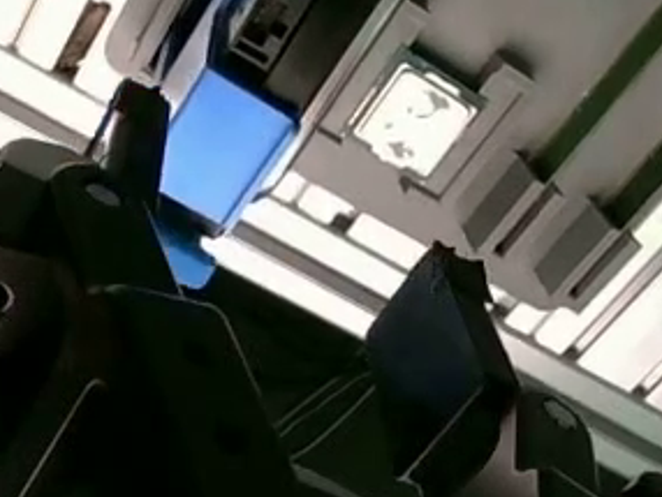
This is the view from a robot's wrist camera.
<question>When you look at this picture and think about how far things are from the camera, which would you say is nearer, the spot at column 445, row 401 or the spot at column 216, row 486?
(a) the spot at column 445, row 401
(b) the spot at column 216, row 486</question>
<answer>b</answer>
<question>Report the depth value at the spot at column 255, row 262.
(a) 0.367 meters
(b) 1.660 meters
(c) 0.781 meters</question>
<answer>a</answer>
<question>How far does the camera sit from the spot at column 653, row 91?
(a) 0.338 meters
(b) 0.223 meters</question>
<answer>a</answer>
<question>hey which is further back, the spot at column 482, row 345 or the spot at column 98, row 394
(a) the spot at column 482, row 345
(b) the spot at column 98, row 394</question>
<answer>a</answer>
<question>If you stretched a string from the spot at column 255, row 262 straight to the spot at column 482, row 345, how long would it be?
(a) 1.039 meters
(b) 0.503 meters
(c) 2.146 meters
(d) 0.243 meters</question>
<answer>d</answer>
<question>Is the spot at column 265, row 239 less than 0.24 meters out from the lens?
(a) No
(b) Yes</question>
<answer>a</answer>
